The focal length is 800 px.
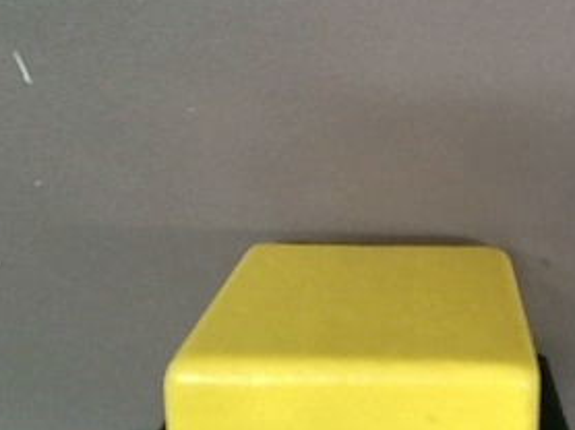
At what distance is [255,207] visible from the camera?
0.535 ft

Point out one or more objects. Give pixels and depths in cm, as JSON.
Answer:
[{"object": "block", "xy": [356, 391], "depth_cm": 11.2}]

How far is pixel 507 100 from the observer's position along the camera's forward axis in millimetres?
143

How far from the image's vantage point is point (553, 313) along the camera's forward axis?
15.5cm

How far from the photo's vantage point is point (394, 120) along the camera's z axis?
0.150 m

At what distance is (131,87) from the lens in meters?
0.161

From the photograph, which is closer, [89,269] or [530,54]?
[530,54]

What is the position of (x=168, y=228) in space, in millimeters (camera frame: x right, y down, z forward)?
(-23, 2, 169)

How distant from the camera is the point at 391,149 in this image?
5.99 inches

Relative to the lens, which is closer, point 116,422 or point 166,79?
point 166,79

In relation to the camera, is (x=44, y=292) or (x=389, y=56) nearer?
(x=389, y=56)

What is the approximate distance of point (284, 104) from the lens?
6.08 inches

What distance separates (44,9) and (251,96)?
4.3 centimetres

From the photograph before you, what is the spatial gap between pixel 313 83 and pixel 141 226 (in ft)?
0.153

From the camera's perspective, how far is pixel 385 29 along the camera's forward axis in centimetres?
14.5

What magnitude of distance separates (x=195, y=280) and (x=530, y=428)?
81 millimetres

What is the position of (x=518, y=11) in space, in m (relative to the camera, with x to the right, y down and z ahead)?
(0.041, -0.037, 0.138)

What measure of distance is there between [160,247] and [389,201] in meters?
0.048
